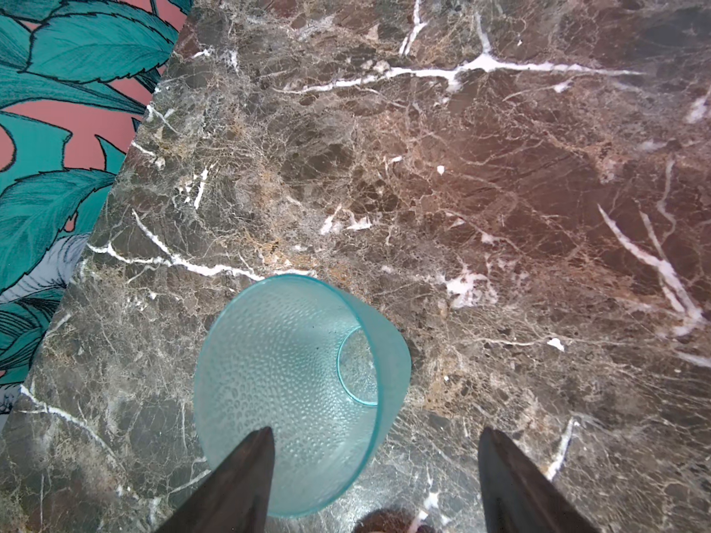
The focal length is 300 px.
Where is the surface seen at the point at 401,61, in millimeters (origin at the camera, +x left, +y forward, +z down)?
(-40, 255, -161)

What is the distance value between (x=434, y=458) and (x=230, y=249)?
23.1 centimetres

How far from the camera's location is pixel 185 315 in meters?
0.287

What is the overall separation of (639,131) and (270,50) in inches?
12.60

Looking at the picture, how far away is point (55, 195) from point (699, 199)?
58.8cm

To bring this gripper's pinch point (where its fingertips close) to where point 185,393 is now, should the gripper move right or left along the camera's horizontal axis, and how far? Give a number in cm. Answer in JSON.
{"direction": "left", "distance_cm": 15.2}

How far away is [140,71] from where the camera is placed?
0.408 meters

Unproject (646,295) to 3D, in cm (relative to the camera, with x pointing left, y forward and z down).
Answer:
(-17.0, 16.4, 1.6)

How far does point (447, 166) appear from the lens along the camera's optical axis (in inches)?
8.79

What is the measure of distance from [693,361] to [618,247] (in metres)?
0.068

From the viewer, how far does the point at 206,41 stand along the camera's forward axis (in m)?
0.353

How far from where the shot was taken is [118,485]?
0.906ft

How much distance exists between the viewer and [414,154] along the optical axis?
0.770 feet

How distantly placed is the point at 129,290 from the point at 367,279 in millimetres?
255

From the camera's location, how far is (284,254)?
0.855 ft

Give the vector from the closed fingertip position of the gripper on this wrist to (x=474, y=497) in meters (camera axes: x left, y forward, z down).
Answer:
(-0.069, 0.083, 0.080)

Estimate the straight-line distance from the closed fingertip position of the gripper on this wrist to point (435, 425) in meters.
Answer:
0.119

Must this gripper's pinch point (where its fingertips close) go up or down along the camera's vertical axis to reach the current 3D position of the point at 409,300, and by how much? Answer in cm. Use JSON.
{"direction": "up", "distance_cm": 2.9}

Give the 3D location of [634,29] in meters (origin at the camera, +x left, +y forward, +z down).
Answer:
(-0.188, 0.195, -0.149)

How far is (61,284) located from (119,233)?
0.477ft

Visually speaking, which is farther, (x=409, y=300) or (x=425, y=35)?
(x=425, y=35)

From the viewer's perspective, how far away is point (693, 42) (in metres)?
0.180

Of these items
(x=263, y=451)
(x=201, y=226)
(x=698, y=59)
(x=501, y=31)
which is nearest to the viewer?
(x=263, y=451)

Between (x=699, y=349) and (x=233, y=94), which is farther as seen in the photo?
(x=233, y=94)

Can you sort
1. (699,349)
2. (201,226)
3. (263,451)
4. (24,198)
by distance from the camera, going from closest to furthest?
(263,451)
(699,349)
(201,226)
(24,198)

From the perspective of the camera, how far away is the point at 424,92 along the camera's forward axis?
0.242 metres

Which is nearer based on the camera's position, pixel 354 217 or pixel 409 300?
pixel 409 300
